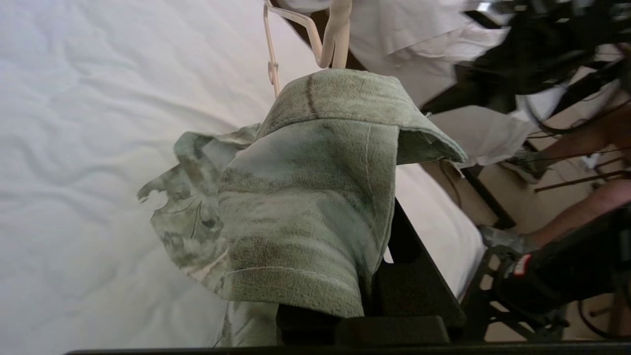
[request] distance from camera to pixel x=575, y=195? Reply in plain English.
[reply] 1.783 meters or so.
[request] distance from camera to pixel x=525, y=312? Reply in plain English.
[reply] 0.507 meters or so.
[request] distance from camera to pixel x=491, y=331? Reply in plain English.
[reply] 0.499 meters or so.
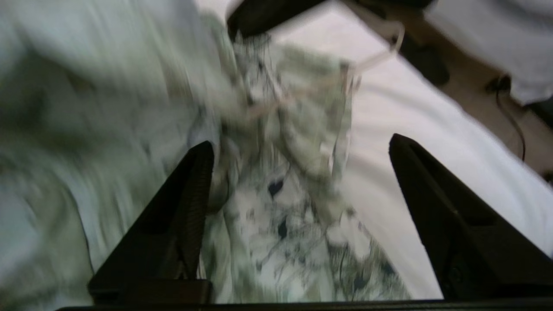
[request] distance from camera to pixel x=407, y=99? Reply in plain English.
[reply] 0.364 meters or so.
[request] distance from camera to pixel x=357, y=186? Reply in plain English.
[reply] 0.328 meters or so.
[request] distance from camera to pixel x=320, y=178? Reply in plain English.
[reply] 0.317 meters or so.
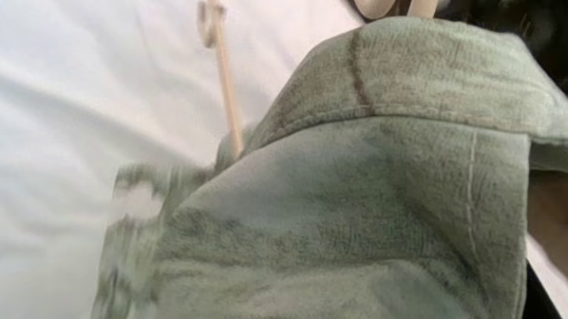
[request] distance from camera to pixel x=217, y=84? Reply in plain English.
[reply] 0.535 meters or so.
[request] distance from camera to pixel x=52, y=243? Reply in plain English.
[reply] 0.435 meters or so.
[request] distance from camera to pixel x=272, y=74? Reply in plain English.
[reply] 0.560 meters or so.
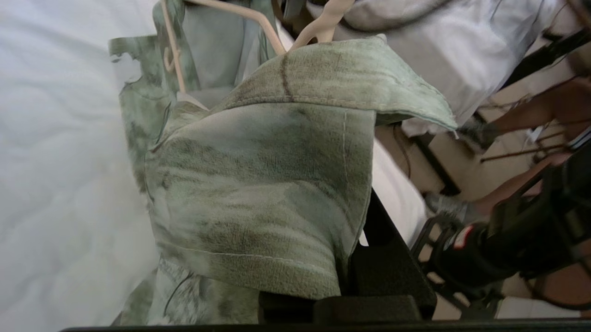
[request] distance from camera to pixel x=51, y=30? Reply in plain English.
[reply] 0.372 meters or so.
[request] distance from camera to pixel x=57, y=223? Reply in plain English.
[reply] 0.315 meters or so.
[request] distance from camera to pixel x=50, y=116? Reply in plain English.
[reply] 0.345 meters or so.
